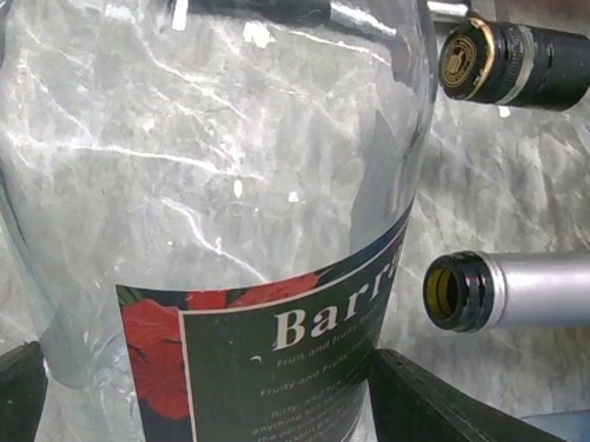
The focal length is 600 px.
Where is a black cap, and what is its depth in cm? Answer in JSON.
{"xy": [493, 50], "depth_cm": 21.0}
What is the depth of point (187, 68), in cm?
10.5
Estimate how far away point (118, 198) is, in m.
0.099
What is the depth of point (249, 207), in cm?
9.9
